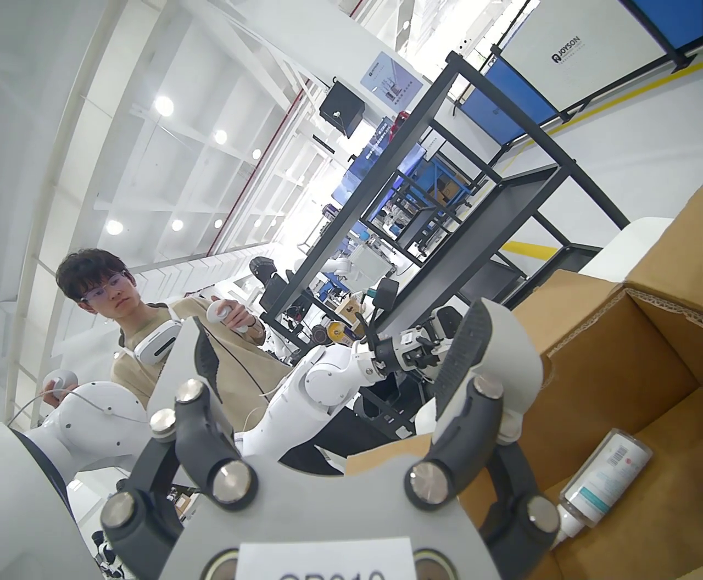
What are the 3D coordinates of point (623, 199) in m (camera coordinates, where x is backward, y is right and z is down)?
(-1.292, 1.495, -0.492)

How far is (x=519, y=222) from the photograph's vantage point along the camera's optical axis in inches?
24.34

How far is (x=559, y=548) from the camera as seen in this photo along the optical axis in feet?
0.790

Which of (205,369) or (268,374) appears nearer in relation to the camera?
(205,369)

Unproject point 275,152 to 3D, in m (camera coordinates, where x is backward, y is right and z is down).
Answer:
(-5.303, -1.381, -2.790)

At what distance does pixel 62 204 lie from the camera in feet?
11.830

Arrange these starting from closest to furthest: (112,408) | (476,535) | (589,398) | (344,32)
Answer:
(476,535) → (589,398) → (112,408) → (344,32)

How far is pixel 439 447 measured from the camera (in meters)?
0.066

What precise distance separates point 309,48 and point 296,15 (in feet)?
1.288

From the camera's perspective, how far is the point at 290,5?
2.999m

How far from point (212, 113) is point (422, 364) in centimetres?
580.8

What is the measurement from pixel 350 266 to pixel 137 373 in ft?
3.645

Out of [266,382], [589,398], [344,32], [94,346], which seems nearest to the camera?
[589,398]

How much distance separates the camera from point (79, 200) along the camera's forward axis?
3606 millimetres

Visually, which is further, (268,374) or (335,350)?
(268,374)

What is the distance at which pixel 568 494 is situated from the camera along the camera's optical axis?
0.239 meters

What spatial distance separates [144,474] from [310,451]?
94.6 centimetres

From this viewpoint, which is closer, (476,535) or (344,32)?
(476,535)

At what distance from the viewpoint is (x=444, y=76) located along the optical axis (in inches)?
20.94

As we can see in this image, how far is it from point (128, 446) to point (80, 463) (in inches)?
2.54

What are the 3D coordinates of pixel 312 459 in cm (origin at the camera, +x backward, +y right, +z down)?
(-86.5, -10.2, 55.3)

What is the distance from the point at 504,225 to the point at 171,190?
5645mm

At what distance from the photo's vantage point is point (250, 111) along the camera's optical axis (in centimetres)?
507.1
